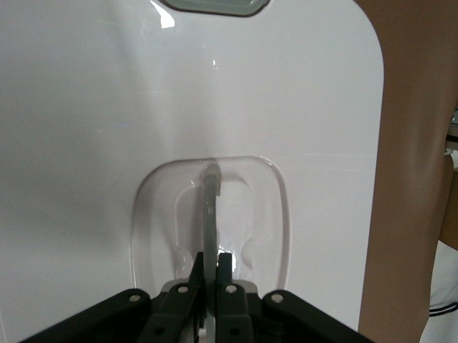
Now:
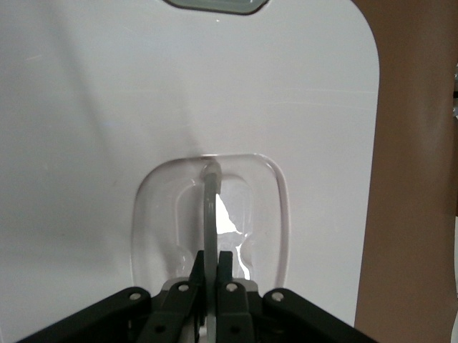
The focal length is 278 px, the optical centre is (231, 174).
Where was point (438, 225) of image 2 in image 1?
[418, 247]
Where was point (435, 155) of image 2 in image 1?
[423, 187]
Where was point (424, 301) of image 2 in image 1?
[396, 308]
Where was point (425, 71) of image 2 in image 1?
[422, 115]
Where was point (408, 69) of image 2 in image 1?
[405, 113]
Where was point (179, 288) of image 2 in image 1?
on the gripper
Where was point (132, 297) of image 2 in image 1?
on the gripper
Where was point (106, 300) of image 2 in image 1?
on the gripper
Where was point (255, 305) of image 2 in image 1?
on the gripper
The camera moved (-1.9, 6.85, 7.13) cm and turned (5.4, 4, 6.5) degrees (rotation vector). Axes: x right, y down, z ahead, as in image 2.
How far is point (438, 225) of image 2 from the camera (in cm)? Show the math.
Same point in image 1: (418, 247)
Lens distortion: small
Without the rotation = (418, 247) rotated by (-5.4, -4, -6.5) degrees = (404, 251)
Shift in x = 404 - 438 = -34 px
Pixels from centre = 404 - 231 = 173 px
Depth = (focal length × move right - pixels from centre × move ahead) / shift = (278 × (-1.9) - 173 × 7.13) / (-34) = (-528.2 - 1233.49) / (-34) = -1761.69 / (-34) = 51.8 cm
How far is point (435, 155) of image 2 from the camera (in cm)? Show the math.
Same point in image 1: (423, 187)
Lens distortion: small
Without the rotation = (423, 187) rotated by (-5.4, -4, -6.5) degrees = (398, 192)
Shift in x = 398 - 435 = -37 px
Pixels from centre = 398 - 231 = 167 px
Depth = (focal length × move right - pixels from centre × move ahead) / shift = (278 × (-1.9) - 167 × 7.13) / (-37) = (-528.2 - 1190.71) / (-37) = -1718.91 / (-37) = 46.5 cm
